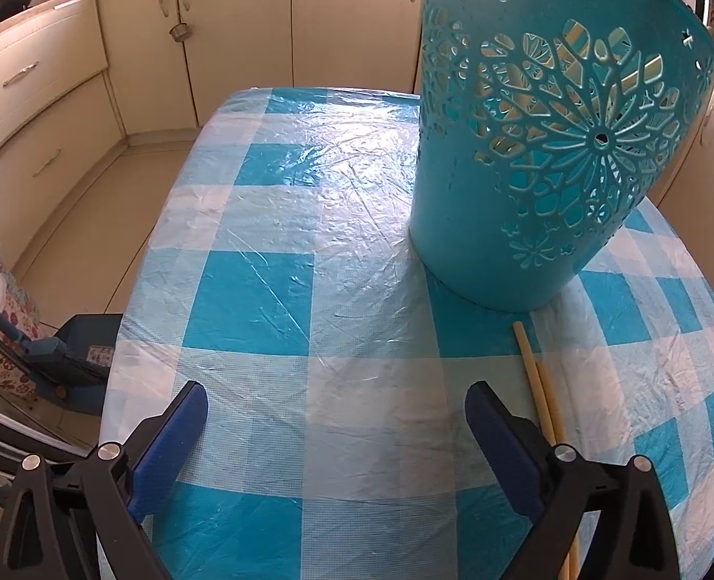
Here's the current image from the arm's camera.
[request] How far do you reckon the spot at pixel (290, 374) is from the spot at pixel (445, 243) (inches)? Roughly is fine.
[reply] Around 3 inches.
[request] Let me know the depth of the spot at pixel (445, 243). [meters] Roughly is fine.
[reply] Around 0.14 meters.
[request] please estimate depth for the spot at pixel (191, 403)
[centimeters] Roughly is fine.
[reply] Around 9 centimeters.
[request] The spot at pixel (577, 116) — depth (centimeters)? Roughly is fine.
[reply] Around 7 centimeters.
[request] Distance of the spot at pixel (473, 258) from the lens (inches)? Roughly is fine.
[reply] Around 5 inches.
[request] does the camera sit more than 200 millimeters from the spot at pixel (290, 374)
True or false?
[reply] False.
